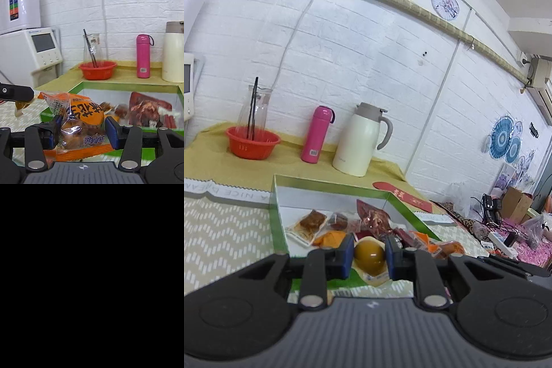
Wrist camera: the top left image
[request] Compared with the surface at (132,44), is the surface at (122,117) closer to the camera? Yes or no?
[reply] yes
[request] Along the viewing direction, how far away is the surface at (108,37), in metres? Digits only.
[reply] 0.780
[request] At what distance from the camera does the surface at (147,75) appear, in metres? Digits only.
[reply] 0.693
